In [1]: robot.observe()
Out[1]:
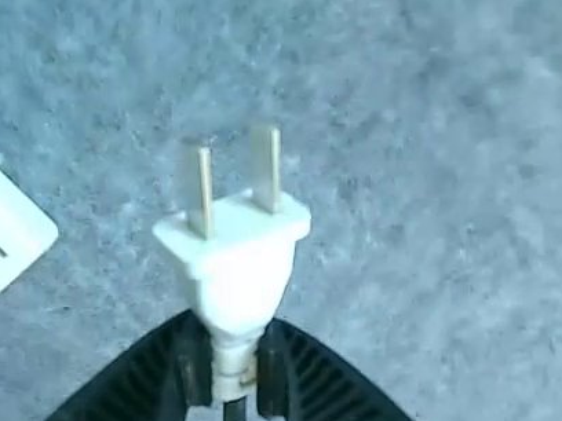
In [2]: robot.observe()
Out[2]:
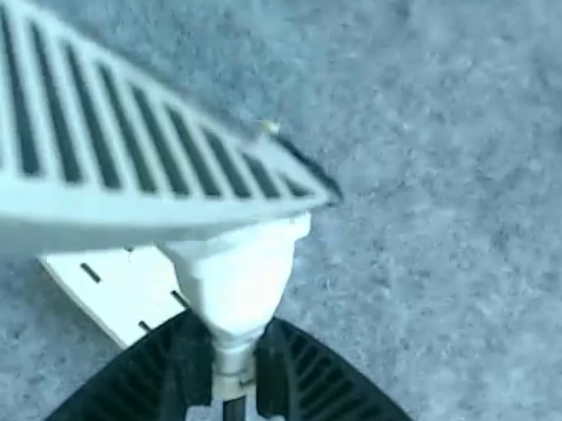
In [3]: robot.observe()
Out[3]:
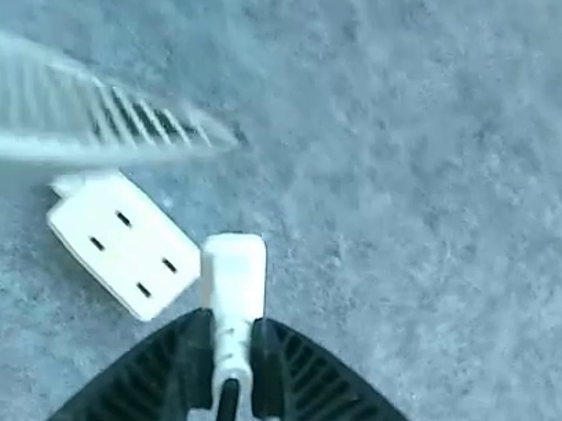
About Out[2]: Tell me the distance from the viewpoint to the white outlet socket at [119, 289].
About 6.5 in.

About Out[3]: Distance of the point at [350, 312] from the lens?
About 9.0 in.

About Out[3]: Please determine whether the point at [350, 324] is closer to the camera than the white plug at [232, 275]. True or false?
False.

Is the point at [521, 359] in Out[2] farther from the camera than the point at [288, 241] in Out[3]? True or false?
False.

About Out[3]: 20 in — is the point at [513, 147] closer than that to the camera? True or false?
True.

